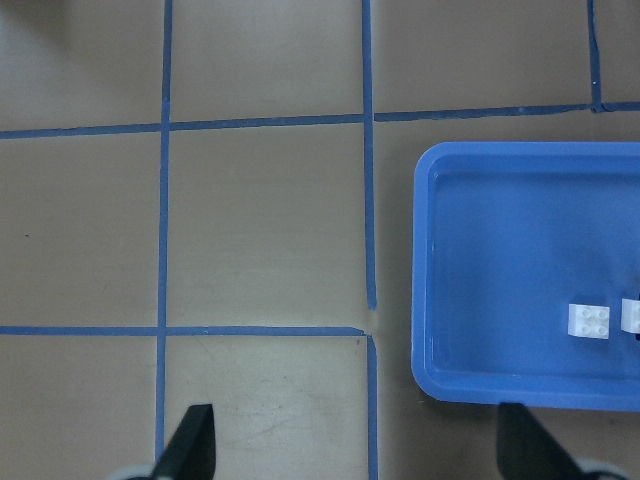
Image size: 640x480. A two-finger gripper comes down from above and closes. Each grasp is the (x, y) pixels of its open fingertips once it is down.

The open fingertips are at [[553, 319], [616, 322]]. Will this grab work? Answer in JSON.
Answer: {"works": true}

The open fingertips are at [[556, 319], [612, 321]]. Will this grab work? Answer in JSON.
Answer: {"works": true}

